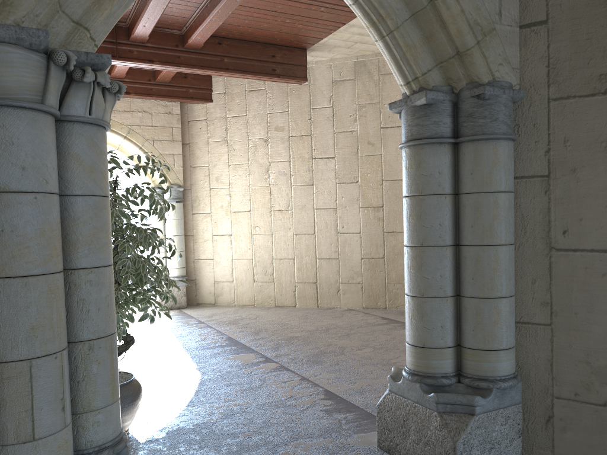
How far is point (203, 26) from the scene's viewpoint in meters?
5.21

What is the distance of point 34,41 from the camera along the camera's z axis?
4.74 ft

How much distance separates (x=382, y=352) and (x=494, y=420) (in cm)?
237

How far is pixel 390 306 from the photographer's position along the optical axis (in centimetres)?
695

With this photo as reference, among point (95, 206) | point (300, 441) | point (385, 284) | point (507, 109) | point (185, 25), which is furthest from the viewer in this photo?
point (385, 284)

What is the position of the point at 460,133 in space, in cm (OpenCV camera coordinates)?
(70, -53, 234)

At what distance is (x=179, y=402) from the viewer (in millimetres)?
3522

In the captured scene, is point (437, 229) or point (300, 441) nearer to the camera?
point (437, 229)

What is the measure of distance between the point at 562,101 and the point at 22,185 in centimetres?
216

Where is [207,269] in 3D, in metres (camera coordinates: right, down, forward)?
(-1.41, 0.26, 7.71)

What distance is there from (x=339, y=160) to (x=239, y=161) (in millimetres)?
1458

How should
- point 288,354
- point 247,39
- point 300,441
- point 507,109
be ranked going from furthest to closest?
1. point 247,39
2. point 288,354
3. point 300,441
4. point 507,109

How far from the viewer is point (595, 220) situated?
2.28 m

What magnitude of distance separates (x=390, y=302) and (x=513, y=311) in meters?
4.62

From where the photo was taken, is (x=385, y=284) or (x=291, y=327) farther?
(x=385, y=284)

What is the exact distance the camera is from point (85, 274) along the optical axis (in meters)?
1.67

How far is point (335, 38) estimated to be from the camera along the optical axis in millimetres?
6191

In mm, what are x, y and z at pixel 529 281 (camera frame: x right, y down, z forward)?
(1053, 139, 2445)

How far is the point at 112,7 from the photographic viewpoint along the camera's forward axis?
1.73 meters

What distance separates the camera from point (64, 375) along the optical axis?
1.57m

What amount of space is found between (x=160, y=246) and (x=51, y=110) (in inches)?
66.7

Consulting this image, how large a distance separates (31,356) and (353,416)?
2.14 m

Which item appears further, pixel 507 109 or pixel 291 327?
pixel 291 327
